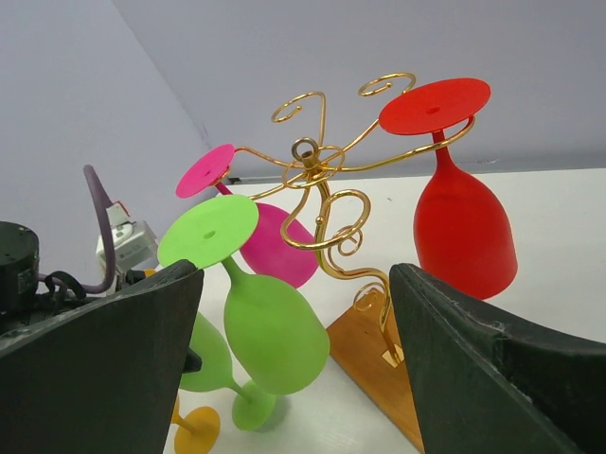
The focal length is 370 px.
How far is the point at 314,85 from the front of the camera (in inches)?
29.87

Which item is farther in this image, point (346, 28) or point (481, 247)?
point (346, 28)

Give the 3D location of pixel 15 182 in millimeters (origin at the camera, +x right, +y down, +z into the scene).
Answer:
(-533, -79, 687)

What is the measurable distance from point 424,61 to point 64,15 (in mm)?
708

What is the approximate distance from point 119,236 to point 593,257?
57.4 centimetres

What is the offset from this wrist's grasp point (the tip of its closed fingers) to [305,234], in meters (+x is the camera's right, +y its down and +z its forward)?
(0.008, -0.007, 0.280)

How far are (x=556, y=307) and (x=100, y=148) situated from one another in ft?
2.893

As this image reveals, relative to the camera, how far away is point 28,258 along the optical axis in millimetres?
272

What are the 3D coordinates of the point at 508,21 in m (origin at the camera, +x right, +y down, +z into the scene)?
(0.304, -0.296, 0.536)

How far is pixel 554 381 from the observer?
5.5 cm

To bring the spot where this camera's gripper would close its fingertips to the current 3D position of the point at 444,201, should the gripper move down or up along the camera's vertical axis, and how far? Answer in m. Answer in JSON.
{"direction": "up", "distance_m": 0.035}

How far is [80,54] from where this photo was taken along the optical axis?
76.8cm

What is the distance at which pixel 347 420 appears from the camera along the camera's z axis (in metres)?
0.462

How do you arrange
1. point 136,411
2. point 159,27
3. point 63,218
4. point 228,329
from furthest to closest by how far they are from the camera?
1. point 159,27
2. point 63,218
3. point 228,329
4. point 136,411

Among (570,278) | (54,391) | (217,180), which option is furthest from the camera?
(570,278)

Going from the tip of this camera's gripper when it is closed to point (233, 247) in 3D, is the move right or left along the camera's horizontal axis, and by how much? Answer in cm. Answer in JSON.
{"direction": "left", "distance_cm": 3.9}

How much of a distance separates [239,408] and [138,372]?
0.469 metres

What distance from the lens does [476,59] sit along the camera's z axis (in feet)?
1.942

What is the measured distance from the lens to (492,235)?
0.917 feet

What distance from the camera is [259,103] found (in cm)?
85.9

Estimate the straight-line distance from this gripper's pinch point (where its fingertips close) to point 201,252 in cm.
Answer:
10.8

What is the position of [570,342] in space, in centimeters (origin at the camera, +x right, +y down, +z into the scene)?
(4.9, 2.2, 6.7)

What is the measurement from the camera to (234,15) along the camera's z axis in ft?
2.352

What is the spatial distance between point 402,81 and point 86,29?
0.662 meters

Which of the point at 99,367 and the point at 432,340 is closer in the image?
the point at 99,367

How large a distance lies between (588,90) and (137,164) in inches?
35.12

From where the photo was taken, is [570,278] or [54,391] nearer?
[54,391]
